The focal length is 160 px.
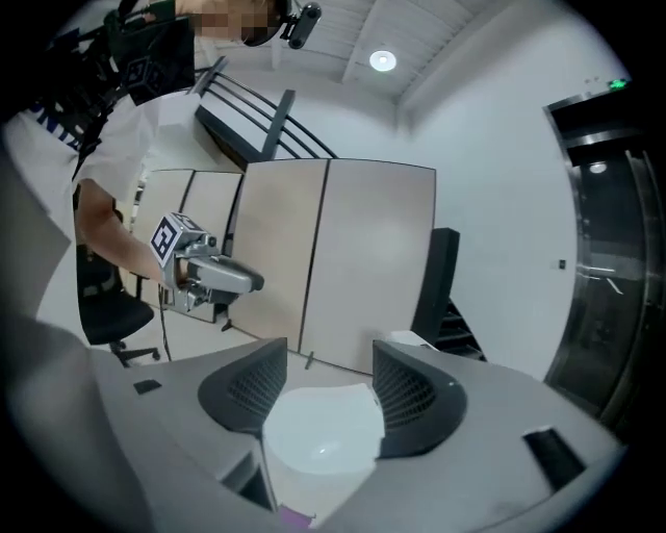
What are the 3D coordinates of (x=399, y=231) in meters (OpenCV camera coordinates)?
(0.531, -0.244, 1.103)

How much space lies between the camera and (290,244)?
4.334ft

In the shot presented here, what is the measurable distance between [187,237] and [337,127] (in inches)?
164.66

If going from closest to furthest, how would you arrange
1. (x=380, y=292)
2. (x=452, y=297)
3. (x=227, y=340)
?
(x=380, y=292) < (x=227, y=340) < (x=452, y=297)

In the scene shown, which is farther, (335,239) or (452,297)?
(452,297)

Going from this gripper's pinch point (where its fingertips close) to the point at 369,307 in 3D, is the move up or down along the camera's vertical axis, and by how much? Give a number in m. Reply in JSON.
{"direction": "down", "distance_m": 0.285}

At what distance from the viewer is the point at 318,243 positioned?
4.133 ft

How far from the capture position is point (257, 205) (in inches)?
54.65

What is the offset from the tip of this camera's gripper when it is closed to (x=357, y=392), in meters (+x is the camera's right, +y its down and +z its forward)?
(0.133, 0.495, 0.446)

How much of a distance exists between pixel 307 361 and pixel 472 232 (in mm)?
2647

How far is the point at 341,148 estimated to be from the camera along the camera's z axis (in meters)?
3.004

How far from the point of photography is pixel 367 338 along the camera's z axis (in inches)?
46.84

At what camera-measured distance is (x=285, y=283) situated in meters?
1.351

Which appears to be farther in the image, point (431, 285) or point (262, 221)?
point (262, 221)

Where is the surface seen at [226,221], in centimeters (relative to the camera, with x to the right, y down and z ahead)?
(-112.8, -47.9, 153.9)

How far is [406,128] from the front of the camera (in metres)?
3.035

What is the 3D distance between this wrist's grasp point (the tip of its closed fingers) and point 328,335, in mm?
1296

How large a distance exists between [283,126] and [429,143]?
3.016 meters

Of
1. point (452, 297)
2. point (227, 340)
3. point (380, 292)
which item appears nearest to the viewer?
point (380, 292)

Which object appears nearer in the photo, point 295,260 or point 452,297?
point 295,260

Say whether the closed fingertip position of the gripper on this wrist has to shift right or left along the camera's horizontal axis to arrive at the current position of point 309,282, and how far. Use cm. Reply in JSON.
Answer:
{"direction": "left", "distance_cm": 14.6}

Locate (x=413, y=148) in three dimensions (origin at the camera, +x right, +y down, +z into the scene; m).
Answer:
(2.081, -2.818, 3.021)

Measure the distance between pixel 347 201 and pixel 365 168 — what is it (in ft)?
1.063

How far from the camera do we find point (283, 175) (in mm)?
1308

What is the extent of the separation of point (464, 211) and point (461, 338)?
182.0 cm

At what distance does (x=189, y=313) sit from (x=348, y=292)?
182.6 cm

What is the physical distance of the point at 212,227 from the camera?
150.7cm
